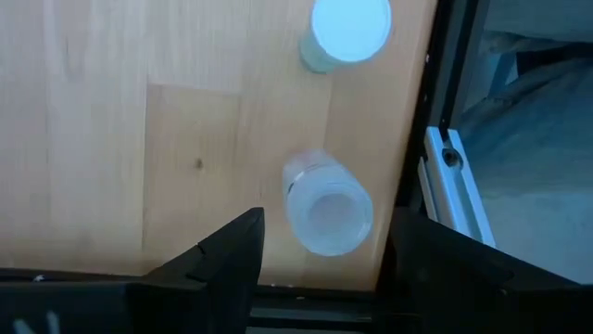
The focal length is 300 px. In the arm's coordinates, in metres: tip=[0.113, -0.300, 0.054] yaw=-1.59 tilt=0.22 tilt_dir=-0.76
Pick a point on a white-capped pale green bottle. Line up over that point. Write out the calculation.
White-capped pale green bottle: pixel (345, 33)
Where the gripper would land: (327, 222)
Offset right in the picture ≈ 0.004 m
Offset up in the picture ≈ 0.063 m
Picture right, in the arm's axes = (cos(yaw), sin(yaw)) = (cos(-1.59), sin(-1.59)) = (-0.019, -1.000)
Picture up, in the arm's axes = (-sin(yaw), cos(yaw)) = (1.000, -0.019)
Move = offset right × picture right + offset up × picture up = 0.004 × (-0.019, -1.000) + 0.063 × (1.000, -0.019) = (0.063, -0.005) m
New position = tip + move = (0.113, -0.300) + (0.063, -0.005) = (0.176, -0.305) m
Distance to move = √(0.063² + (-0.005)²) = 0.063 m
Already lined up (within 0.02 m)? 0.063 ≥ 0.02, so no
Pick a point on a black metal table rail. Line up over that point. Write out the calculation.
Black metal table rail: pixel (440, 121)
Where the gripper would land: (327, 222)
Offset right in the picture ≈ 0.078 m
Offset up in the picture ≈ 0.035 m
Picture right, in the arm's axes = (cos(yaw), sin(yaw)) = (cos(-1.59), sin(-1.59)) = (-0.019, -1.000)
Picture up, in the arm's axes = (-sin(yaw), cos(yaw)) = (1.000, -0.019)
Move = offset right × picture right + offset up × picture up = 0.078 × (-0.019, -1.000) + 0.035 × (1.000, -0.019) = (0.034, -0.079) m
New position = tip + move = (0.113, -0.300) + (0.034, -0.079) = (0.147, -0.379) m
Distance to move = √(0.034² + (-0.079)²) = 0.086 m
Already lined up (within 0.02 m)? 0.086 ≥ 0.02, so no
